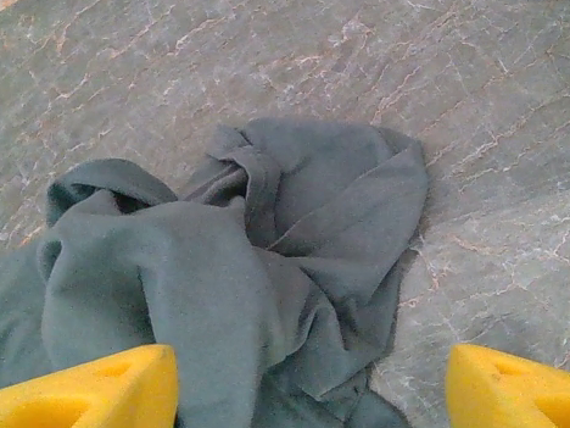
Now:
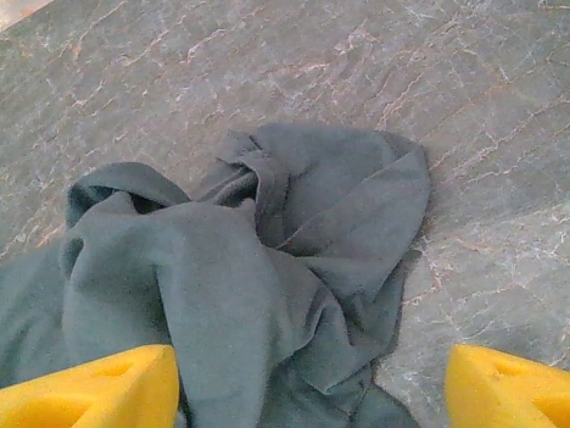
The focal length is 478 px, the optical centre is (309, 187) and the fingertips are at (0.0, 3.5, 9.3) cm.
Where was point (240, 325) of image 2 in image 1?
[229, 330]
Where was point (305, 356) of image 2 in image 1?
[297, 361]
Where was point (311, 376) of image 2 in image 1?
[303, 381]
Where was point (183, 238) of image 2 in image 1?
[168, 239]
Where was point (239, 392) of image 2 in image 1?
[228, 398]
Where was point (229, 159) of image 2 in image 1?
[219, 155]
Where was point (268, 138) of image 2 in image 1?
[259, 133]
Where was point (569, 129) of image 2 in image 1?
out of view
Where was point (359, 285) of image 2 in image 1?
[354, 287]
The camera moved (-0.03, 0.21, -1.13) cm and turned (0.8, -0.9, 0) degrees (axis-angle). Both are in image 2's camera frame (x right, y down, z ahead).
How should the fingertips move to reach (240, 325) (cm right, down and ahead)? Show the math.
Same point in image 1: (229, 330)
Lens distortion: small
With the camera's turn undone = (229, 330) rotated by (-0.8, 0.9, 0) degrees = (236, 337)
Parallax in y = 337 − 325 = 12 px
Pixels from centre = 337 − 187 = 150 px
Depth = (focal length × move down − pixels from centre × move ahead) ÷ parallax = (478 × 0.21 − 150 × (-1.13)) ÷ 12 = (100.38 − (-169.5)) ÷ 12 = 269.88 ÷ 12 = 22.5 cm
Right of the camera = (x − centre x) × depth ÷ focal length = (240 − 309) × 22.5 ÷ 478 = -3.2 cm
Down from the camera = (y − centre y) × depth ÷ focal length = (325 − 187) × 22.5 ÷ 478 = 6.5 cm
From the fingertips = (right, down, depth) − fingertips = (-3.2, 6.5, 22.5) − (0.0, 3.5, 9.3) = (-3.2, 3.0, 13.2) cm
Would the fingertips close on that exact spot? no
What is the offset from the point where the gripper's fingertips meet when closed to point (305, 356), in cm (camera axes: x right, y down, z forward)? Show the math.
Same point in image 1: (297, 361)
Lens distortion: small, but the point shifts too little to triangulate reliably
Estimated depth ≈ 25.6 cm
Right of the camera = (x − centre x) × depth ÷ focal length = (305 − 309) × 25.6 ÷ 478 = -0.2 cm
Down from the camera = (y − centre y) × depth ÷ focal length = (356 − 187) × 25.6 ÷ 478 = 9.1 cm
From the fingertips = (right, down, depth) − fingertips = (-0.2, 9.1, 25.6) − (0.0, 3.5, 9.3) = (-0.2, 5.6, 16.3) cm
Would the fingertips close on that exact spot? no
